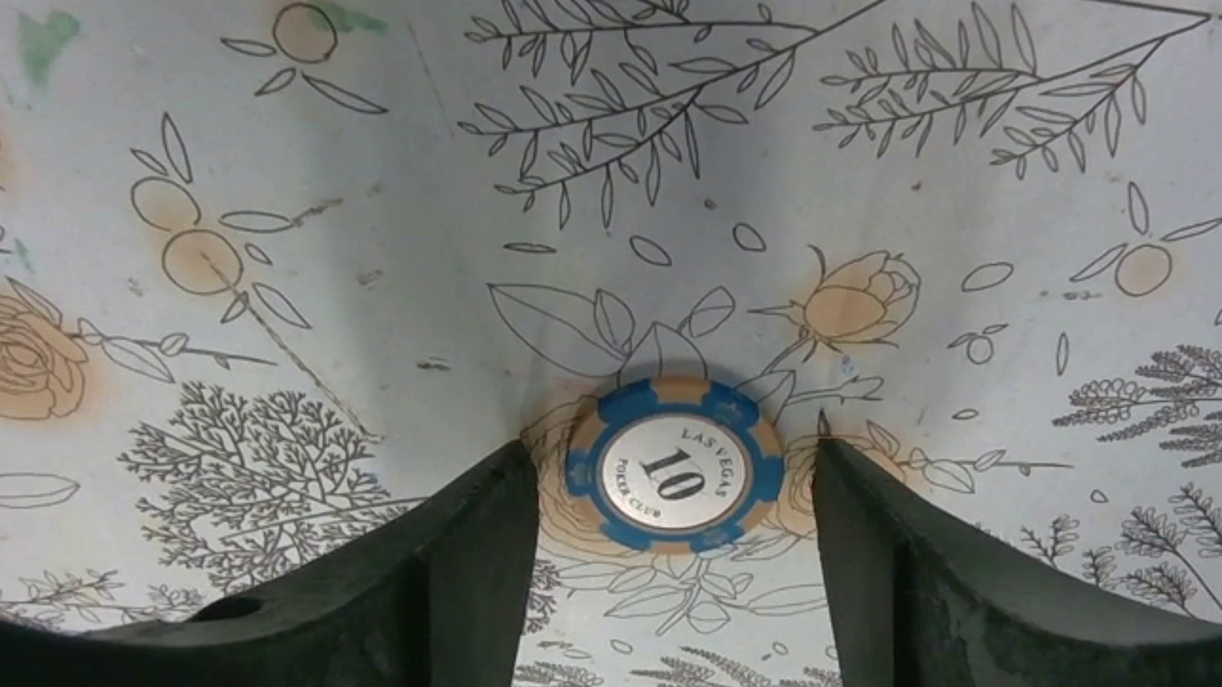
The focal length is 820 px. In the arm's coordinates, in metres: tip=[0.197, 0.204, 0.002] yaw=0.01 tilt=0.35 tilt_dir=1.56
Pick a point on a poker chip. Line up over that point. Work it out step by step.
Poker chip: at (674, 452)
Where the gripper would land: (675, 459)
Gap right in the picture ≈ 0.000 m
Gap up in the picture ≈ 0.003 m
Picture right, in the arm's axes = (cos(yaw), sin(yaw)) = (cos(0.01), sin(0.01)) = (1.000, 0.010)
Picture up, in the arm's axes = (-sin(yaw), cos(yaw)) = (-0.010, 1.000)
Move = gap right · picture right + gap up · picture up = 0.000 · (1.000, 0.010) + 0.003 · (-0.010, 1.000) = (0.000, 0.003) m
Goal = tip + move = (0.197, 0.204) + (0.000, 0.003) = (0.197, 0.207) m
Distance to move = √(0.000² + 0.003²) = 0.003 m
Lined up before moving (within 0.02 m)? 0.003 < 0.02, so yes
